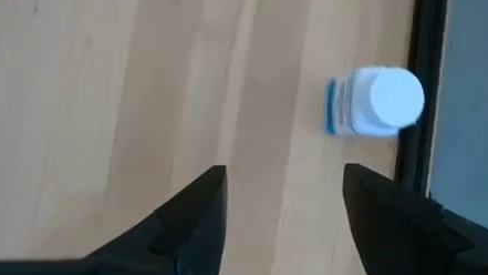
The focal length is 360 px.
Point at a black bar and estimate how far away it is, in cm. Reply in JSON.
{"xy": [428, 47], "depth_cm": 32.0}
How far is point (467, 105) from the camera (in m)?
1.245
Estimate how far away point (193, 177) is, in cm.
28.9
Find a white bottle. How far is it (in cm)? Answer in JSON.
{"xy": [375, 100], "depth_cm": 23.4}
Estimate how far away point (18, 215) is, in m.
0.264
